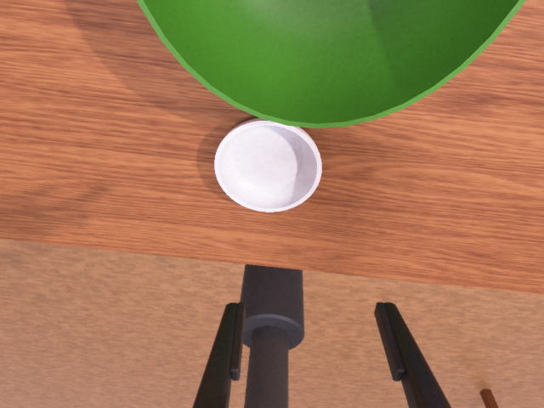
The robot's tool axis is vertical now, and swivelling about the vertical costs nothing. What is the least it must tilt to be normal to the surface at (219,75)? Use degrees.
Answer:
77 deg
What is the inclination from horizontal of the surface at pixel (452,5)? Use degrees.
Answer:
59 deg
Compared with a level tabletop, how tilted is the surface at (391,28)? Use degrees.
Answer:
49 deg
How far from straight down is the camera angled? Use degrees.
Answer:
38 deg
